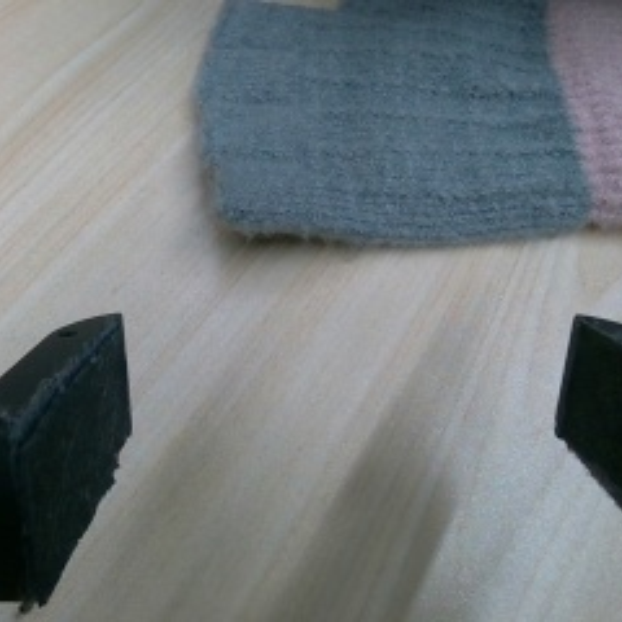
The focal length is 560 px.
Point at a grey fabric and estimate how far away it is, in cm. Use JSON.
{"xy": [390, 133], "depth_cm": 15.1}
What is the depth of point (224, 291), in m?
0.139
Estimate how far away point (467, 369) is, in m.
0.135
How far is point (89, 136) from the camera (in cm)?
15.5
